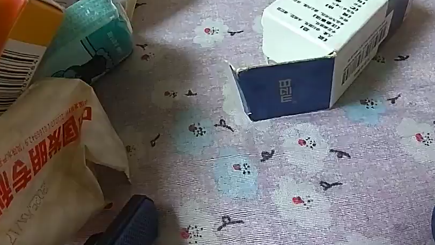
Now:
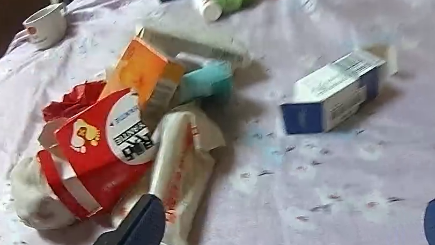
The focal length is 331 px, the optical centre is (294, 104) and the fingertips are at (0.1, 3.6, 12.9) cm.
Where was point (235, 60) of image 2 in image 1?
out of view
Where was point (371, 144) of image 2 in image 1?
[422, 126]
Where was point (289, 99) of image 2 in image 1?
[250, 42]
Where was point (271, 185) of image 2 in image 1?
out of view
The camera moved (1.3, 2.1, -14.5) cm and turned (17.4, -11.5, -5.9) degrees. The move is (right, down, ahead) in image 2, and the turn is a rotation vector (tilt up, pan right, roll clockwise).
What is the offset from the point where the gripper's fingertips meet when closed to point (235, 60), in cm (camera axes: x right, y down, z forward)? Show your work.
In image 1: out of view, so can't triangulate
Depth ~ 31.6 cm
Right of the camera = (x - centre x) * depth / focal length = (235 - 294) * 31.6 / 331 = -5.6 cm
Down from the camera = (y - centre y) * depth / focal length = (60 - 104) * 31.6 / 331 = -4.2 cm
From the fingertips = (right, down, depth) - fingertips = (-5.6, -4.2, 31.6) - (0.1, 3.6, 12.9) = (-5.7, -7.8, 18.7) cm
Between the fingers? no
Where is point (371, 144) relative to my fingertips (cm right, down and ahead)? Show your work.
In image 1: (422, 126)
Lens distortion: small
Corrected for the turn = (422, 126) rotated by (-17.4, 11.5, 5.9) degrees = (512, 262)
Shift in x = 512 - 371 = 141 px
Pixels from centre = 512 - 294 = 218 px
Depth = (focal length * move right - pixels from centre * move ahead) / shift = (331 * 1.3 - 218 * (-14.5)) / 141 = (430.3 - (-3161)) / 141 = 3591.3 / 141 = 25.5 cm
Right of the camera ~ 6.2 cm
Down from the camera ~ 3.1 cm
From the fingertips = (right, down, depth) - fingertips = (6.2, 3.1, 25.5) - (0.1, 3.6, 12.9) = (6.1, -0.5, 12.6) cm
Between the fingers? no
